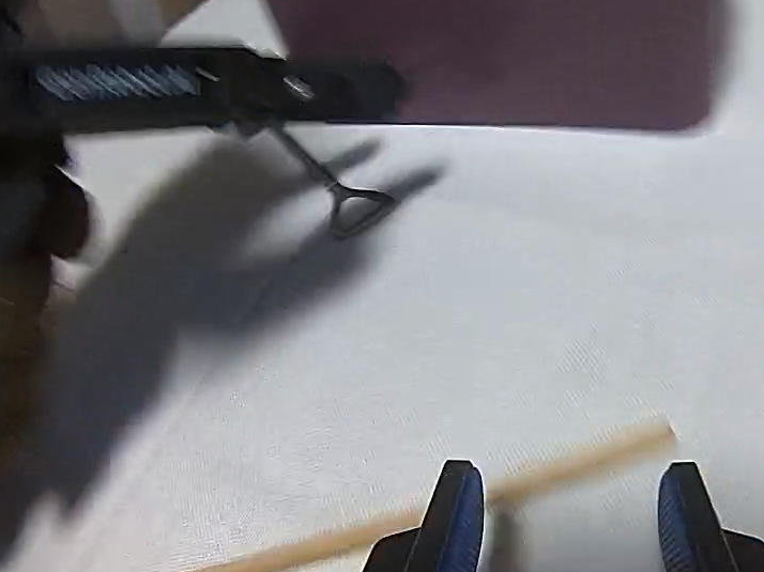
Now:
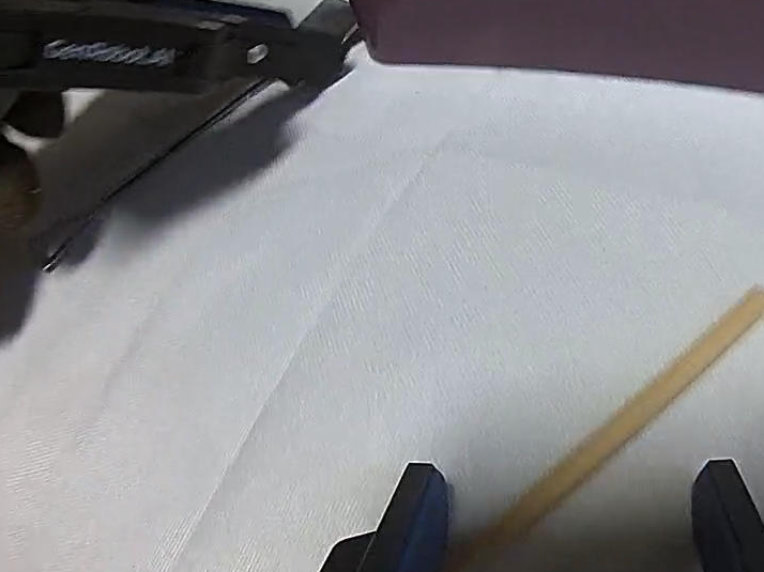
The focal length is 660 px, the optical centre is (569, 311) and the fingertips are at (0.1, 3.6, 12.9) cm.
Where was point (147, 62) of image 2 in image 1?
[154, 90]
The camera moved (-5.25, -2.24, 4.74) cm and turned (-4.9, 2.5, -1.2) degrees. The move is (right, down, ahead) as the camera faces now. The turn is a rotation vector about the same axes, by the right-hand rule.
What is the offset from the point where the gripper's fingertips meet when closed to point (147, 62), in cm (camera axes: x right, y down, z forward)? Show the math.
Same point in image 1: (154, 90)
Lens distortion: too large to triangulate
Depth by eye ~ 13.2 cm
Right of the camera ~ -10.6 cm
Down from the camera ~ -6.3 cm
Offset = (right, down, depth) - fingertips = (-10.6, -6.3, 13.2) - (0.1, 3.6, 12.9) = (-10.7, -9.9, 0.3) cm
Between the fingers? no
